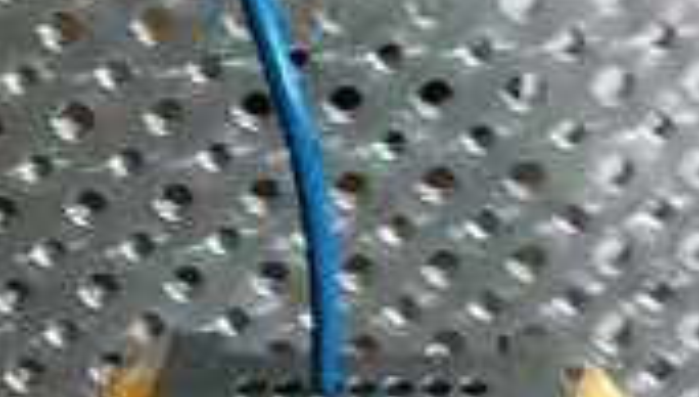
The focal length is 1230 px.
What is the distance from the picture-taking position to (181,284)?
28.7cm

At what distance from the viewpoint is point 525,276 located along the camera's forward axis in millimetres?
288

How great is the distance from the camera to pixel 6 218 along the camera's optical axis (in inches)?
11.07

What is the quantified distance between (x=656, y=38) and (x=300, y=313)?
0.334ft

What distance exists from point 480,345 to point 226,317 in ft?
0.199

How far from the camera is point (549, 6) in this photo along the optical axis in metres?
0.269

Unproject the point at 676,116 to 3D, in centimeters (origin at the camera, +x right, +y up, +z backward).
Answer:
(7.3, 1.8, -27.7)

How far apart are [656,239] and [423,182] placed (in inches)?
2.20

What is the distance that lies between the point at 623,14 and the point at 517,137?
0.115 ft

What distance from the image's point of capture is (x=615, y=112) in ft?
0.907

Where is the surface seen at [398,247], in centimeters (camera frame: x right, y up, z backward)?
(1.1, -1.1, -28.4)

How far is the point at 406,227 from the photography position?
0.285 m

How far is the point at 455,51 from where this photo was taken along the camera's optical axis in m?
0.271

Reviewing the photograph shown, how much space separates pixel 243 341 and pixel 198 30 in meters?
0.074

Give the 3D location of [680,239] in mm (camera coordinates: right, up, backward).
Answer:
(77, -10, -286)

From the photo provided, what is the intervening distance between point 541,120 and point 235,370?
16.4 cm

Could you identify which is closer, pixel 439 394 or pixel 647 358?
pixel 439 394

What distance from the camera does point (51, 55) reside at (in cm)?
26.9

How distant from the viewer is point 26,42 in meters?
0.268
